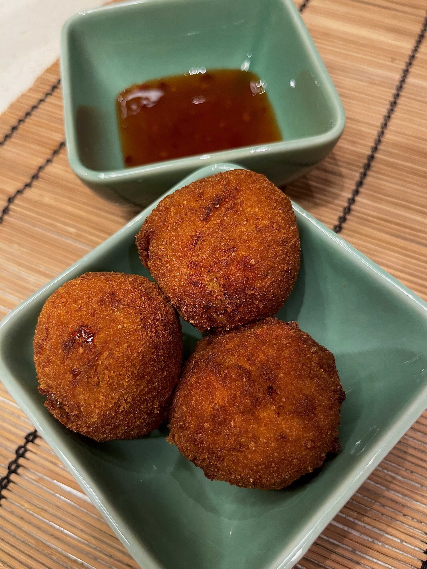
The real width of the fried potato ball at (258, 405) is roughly 2.0 in.
